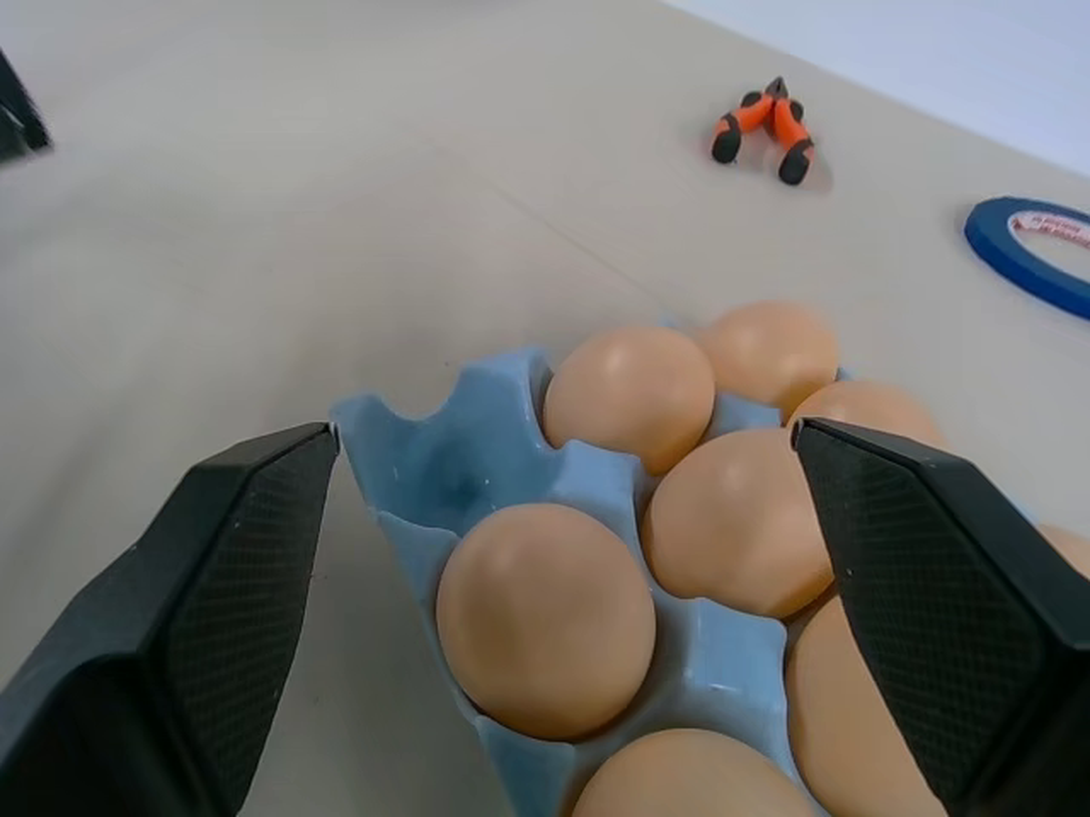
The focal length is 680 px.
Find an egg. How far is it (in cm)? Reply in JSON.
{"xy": [542, 603], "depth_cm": 12.4}
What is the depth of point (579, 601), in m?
0.125
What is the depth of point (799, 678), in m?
0.127
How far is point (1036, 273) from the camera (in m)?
0.332
